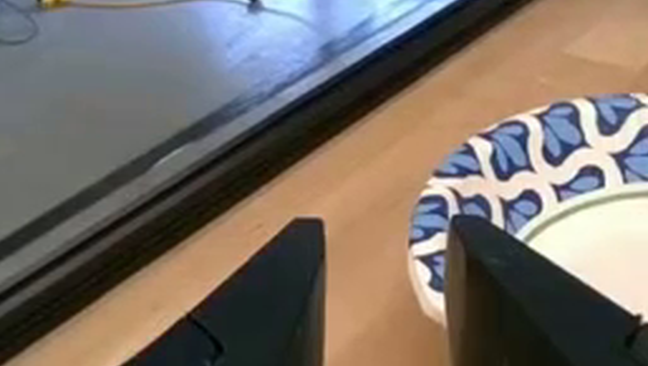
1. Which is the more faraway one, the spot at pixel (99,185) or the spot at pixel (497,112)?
spot at pixel (99,185)
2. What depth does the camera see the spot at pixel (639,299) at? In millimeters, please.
294
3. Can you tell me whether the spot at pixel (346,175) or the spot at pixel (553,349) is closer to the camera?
spot at pixel (553,349)
